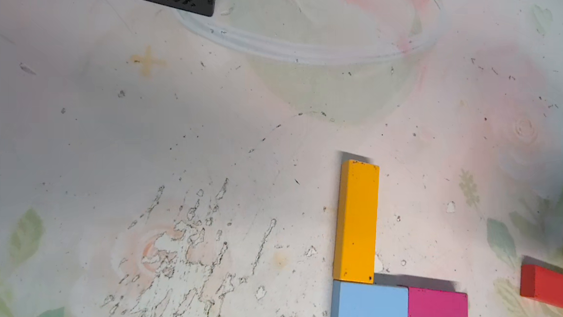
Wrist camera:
Would the long amber-yellow block at (x=358, y=200) make it through a 1 centimetre-wide passage? Yes or no? Answer: No.
Give me the range from the camera to the light blue block at (x=374, y=305). (in cm) Round it. Answer: 25 centimetres.
